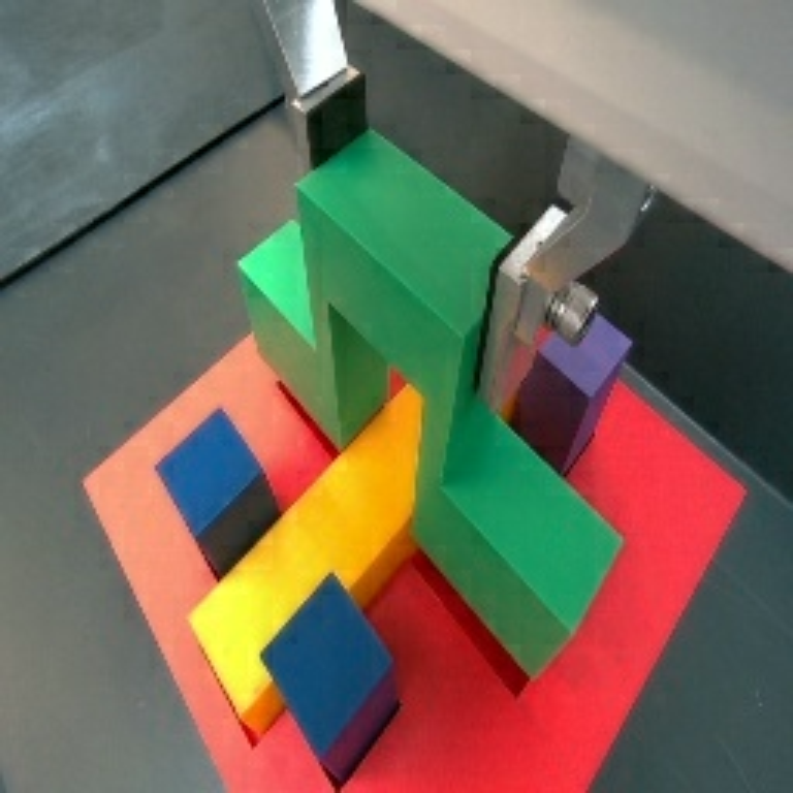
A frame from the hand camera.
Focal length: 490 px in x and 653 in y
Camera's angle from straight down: 34 degrees
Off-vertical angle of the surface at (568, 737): 89 degrees
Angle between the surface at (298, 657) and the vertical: 89 degrees
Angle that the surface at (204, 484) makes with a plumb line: 89 degrees
